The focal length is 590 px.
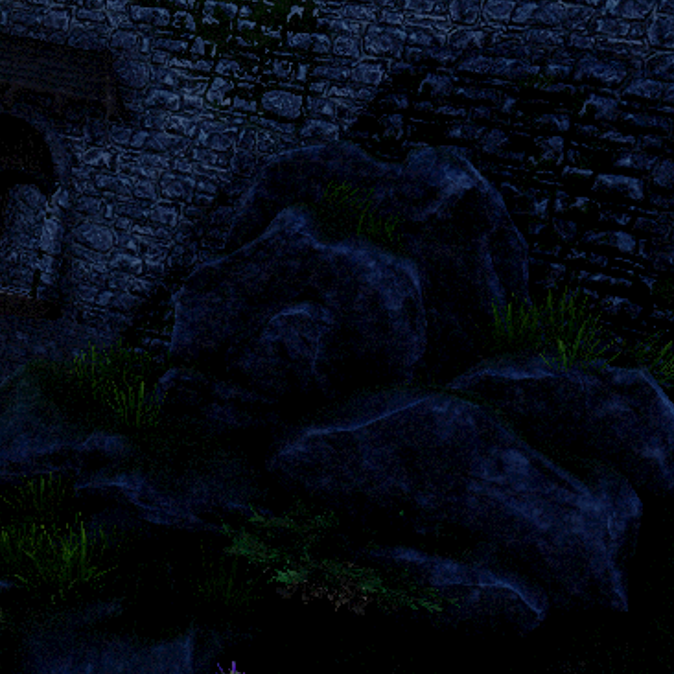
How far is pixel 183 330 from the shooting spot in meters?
9.84

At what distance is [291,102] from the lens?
13.0 m

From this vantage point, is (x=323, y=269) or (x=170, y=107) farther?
(x=170, y=107)

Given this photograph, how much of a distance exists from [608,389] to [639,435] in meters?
0.73

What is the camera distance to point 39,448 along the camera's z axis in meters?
7.65

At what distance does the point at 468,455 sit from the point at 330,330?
2.63 m

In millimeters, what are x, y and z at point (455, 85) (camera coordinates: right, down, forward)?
(2100, -4618, 12549)

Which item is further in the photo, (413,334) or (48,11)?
(48,11)

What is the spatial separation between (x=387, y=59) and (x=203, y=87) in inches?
149

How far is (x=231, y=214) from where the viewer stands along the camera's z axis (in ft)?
40.9

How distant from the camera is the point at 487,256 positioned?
10.5m

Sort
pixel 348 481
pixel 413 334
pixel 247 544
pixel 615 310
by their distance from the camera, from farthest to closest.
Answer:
1. pixel 615 310
2. pixel 413 334
3. pixel 348 481
4. pixel 247 544

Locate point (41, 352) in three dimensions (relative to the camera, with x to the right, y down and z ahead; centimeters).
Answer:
(-693, 34, 1303)

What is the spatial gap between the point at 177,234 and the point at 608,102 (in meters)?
8.45

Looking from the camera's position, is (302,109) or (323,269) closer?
(323,269)

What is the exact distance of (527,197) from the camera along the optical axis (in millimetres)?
11946

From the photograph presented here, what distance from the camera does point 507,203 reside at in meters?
12.0

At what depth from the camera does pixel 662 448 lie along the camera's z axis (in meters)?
8.35

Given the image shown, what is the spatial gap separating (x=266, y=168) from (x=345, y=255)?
2845 millimetres

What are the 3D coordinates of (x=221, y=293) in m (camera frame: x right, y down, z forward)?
(-1.89, -0.67, 9.56)

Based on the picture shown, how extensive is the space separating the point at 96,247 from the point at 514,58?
9171mm

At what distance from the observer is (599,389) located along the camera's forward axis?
831 cm

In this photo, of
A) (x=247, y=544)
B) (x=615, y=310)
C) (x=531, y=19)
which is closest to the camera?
(x=247, y=544)
